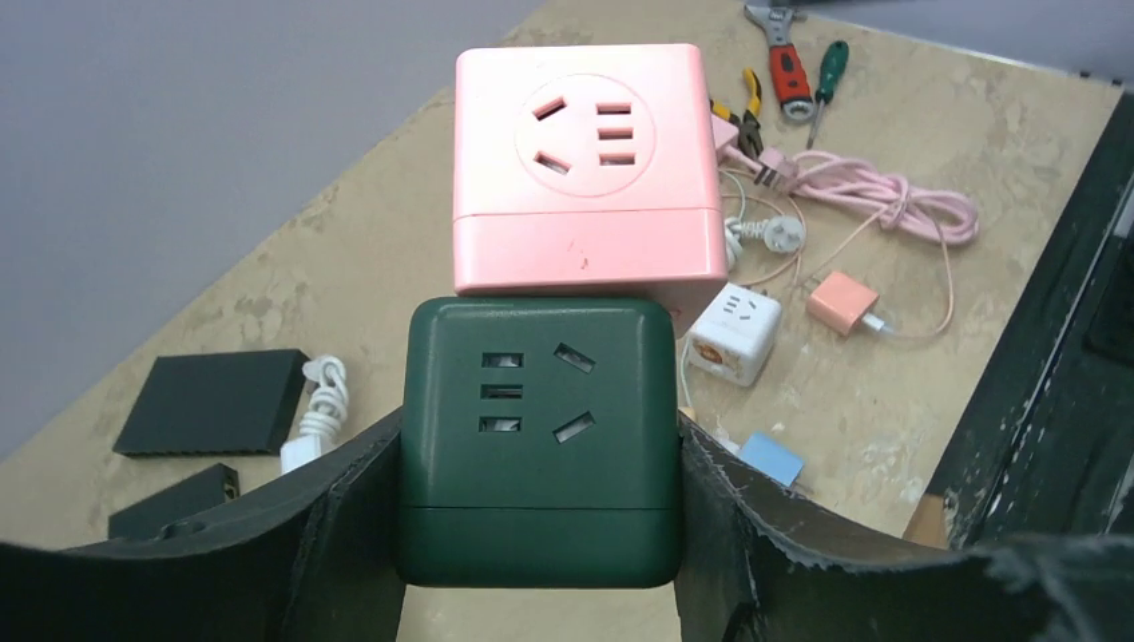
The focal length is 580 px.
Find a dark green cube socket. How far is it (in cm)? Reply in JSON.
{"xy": [538, 435], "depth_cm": 11.0}
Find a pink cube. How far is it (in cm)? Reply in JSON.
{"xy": [582, 167], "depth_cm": 12.4}
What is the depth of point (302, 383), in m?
0.546
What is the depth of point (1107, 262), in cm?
48.6
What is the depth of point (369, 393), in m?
0.537
